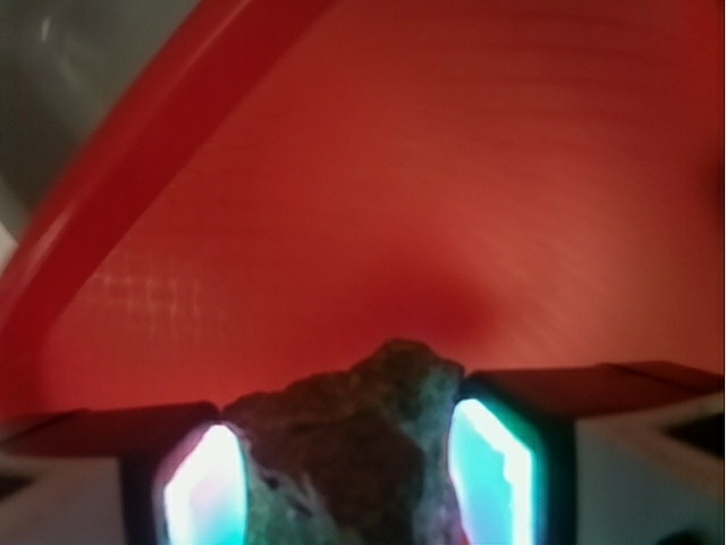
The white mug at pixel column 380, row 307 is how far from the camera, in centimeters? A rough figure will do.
I can't spot any white mug.

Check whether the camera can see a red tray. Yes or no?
Yes.

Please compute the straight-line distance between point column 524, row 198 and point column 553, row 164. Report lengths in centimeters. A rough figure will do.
1 cm.

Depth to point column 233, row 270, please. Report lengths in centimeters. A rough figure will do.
11 cm.

